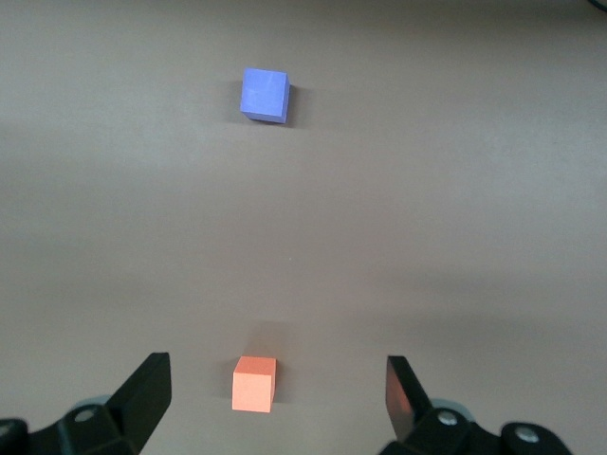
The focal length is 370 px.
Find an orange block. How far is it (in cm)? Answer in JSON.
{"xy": [253, 383], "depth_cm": 56.7}
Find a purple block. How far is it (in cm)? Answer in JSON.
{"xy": [265, 94], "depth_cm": 50.5}
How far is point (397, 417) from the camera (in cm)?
12.6
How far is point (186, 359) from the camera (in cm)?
62.4
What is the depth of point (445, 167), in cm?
56.9
